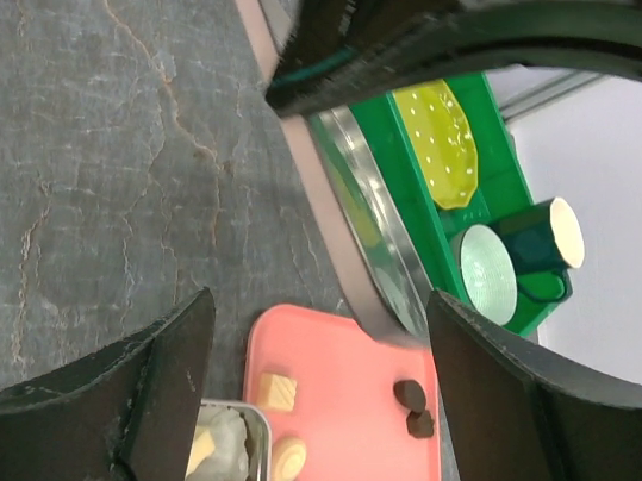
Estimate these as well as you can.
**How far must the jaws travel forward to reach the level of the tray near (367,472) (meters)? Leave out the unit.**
0.025

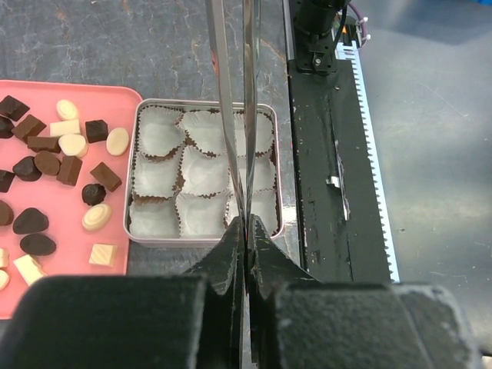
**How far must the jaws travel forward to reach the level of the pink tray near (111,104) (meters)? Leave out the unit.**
0.286

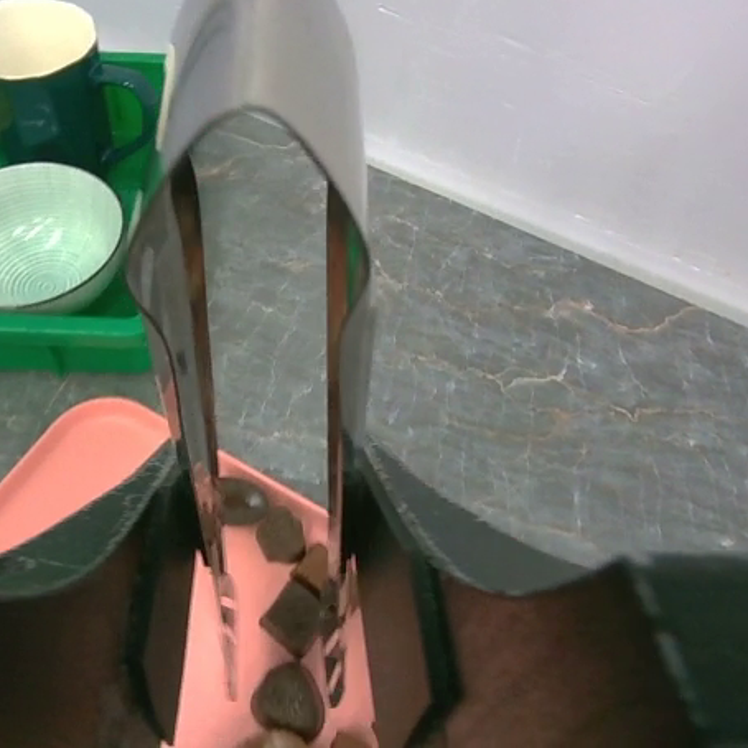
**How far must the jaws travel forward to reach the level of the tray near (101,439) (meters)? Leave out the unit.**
0.114

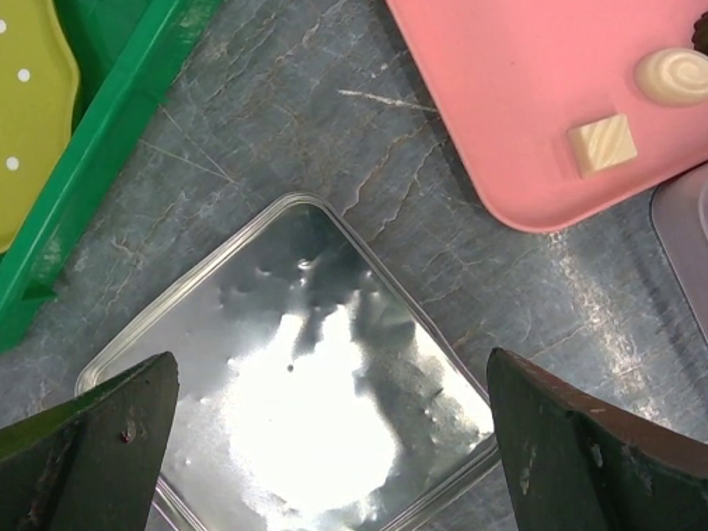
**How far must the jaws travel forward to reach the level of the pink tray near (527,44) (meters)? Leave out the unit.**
0.198

